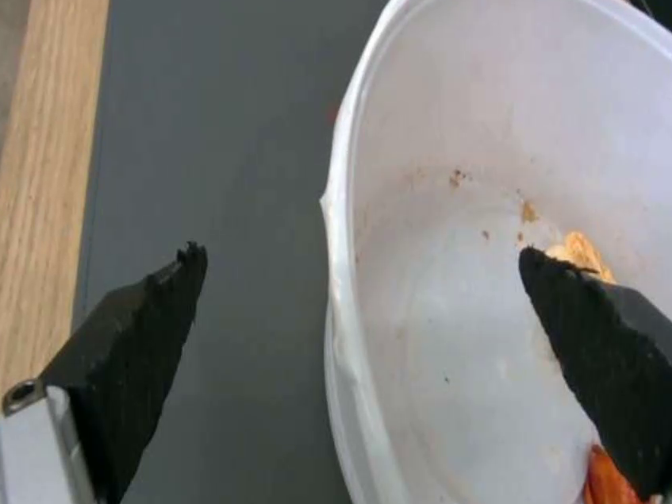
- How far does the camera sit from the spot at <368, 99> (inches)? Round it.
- 5 inches
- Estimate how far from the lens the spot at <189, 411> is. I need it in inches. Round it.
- 6 inches
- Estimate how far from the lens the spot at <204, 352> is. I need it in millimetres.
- 165 millimetres
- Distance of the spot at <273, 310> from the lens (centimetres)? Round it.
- 18 centimetres
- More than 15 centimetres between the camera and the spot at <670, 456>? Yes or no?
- no
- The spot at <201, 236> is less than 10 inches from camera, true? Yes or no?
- yes
